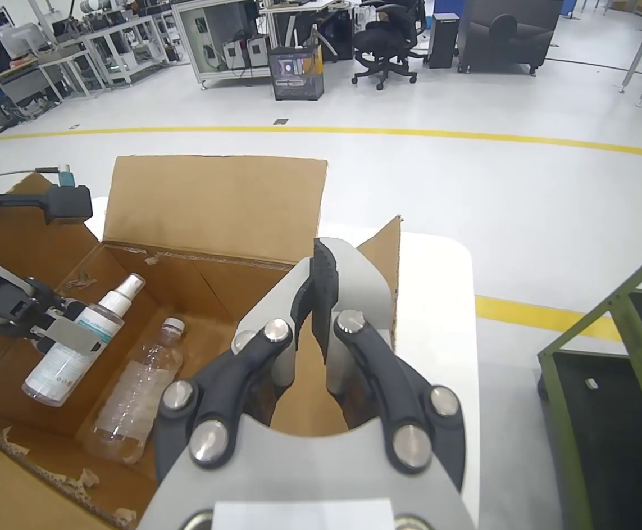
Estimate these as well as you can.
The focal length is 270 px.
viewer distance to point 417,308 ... 0.42 m
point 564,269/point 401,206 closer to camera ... point 564,269
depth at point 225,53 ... 2.81 m
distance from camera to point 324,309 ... 0.11 m
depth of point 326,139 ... 2.08 m
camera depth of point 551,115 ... 2.04 m
